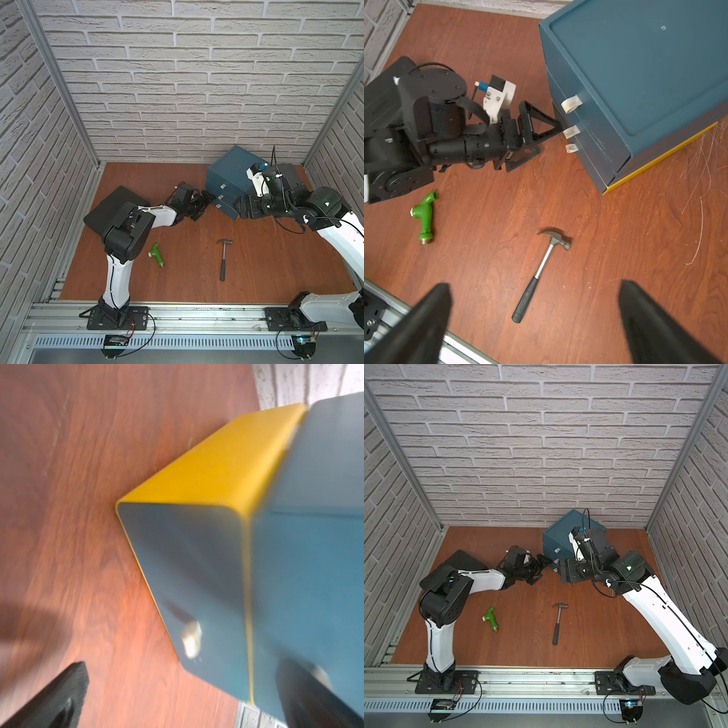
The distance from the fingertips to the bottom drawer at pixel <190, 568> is 4.4 cm.
